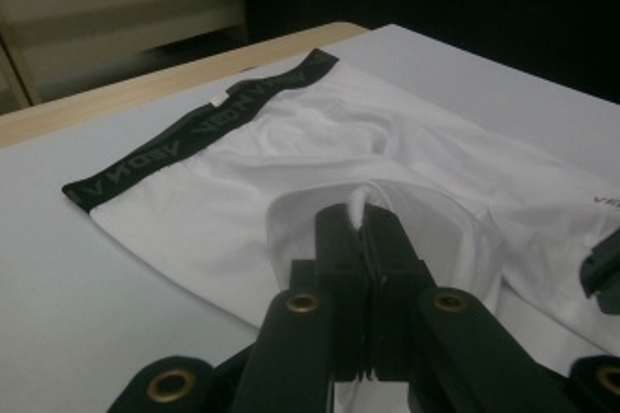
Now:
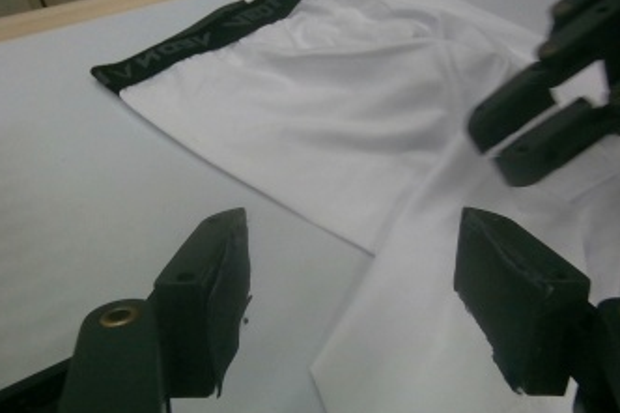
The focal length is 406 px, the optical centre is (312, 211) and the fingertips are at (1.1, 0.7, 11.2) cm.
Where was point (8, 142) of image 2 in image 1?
out of view
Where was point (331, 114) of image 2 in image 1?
[293, 227]
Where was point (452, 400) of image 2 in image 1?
out of view
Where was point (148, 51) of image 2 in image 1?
[118, 164]
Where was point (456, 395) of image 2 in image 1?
out of view
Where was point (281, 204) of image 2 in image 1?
[248, 326]
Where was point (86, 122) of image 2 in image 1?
[57, 246]
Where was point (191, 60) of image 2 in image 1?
[160, 173]
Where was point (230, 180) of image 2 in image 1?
[199, 302]
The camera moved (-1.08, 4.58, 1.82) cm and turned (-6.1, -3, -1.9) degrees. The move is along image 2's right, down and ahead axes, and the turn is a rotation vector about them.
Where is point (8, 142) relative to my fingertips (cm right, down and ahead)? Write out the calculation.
In image 1: out of view, so can't triangulate
Estimated depth: about 24.2 cm
Right of the camera: about -18.4 cm
Down from the camera: about -4.2 cm
Offset = (right, down, depth) - fingertips = (-18.4, -4.2, 24.2) - (1.1, 0.7, 11.2) = (-19.5, -4.9, 13.0) cm
Between the fingers? no
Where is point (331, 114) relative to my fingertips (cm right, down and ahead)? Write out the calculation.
In image 1: (293, 227)
Lens distortion: small
Corrected for the turn = (293, 227) rotated by (6.1, 3, 1.9) degrees = (314, 183)
Shift in y = 183 - 114 = 69 px
Pixels from centre = 183 - 211 = -28 px
Depth = (focal length * move down - pixels from centre * move ahead) / shift = (406 * 4.58 - (-28) * 1.82) / 69 = (1859.48 - (-50.96)) / 69 = 1910.44 / 69 = 27.7 cm
Right of the camera = (x - centre x) * depth / focal length = (331 - 312) * 27.7 / 406 = 1.3 cm
Down from the camera = (y - centre y) * depth / focal length = (114 - 211) * 27.7 / 406 = -6.6 cm
Offset = (right, down, depth) - fingertips = (1.3, -6.6, 27.7) - (1.1, 0.7, 11.2) = (0.2, -7.3, 16.5) cm
Between the fingers? no
